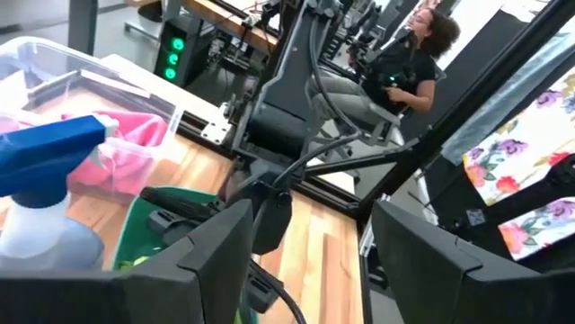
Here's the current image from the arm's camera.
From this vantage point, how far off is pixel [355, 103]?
83.5 inches
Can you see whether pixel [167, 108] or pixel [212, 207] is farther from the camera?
pixel [167, 108]
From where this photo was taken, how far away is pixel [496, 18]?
121.1 inches
